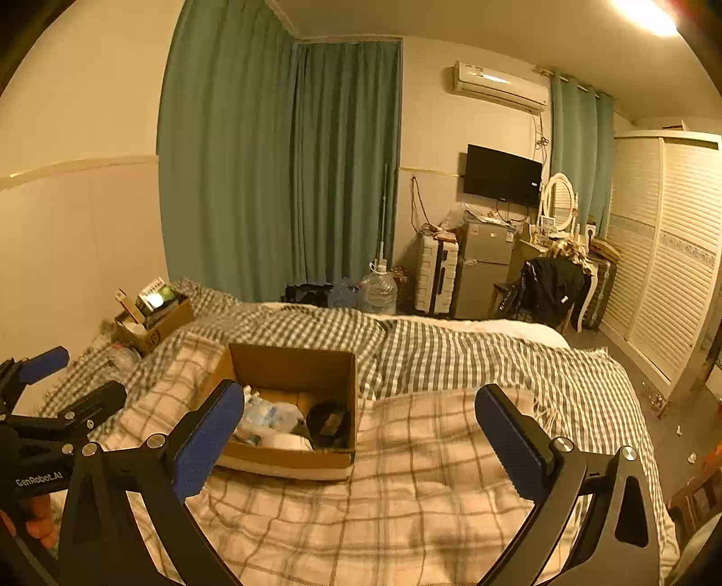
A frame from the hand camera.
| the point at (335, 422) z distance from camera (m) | 0.408 |
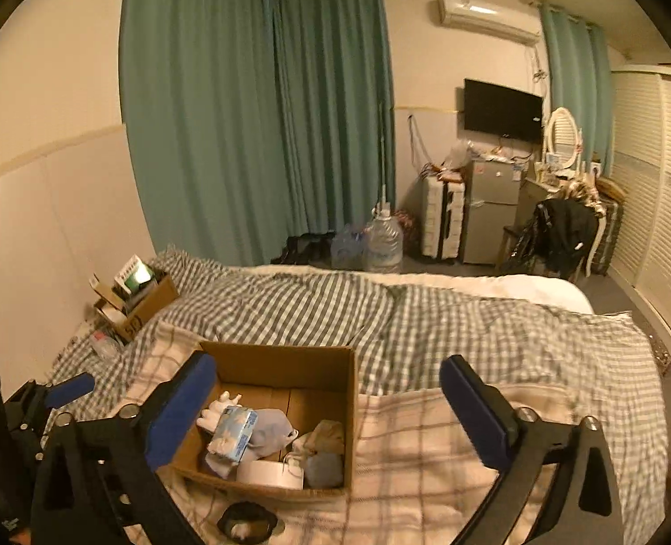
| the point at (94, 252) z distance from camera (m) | 0.585 |
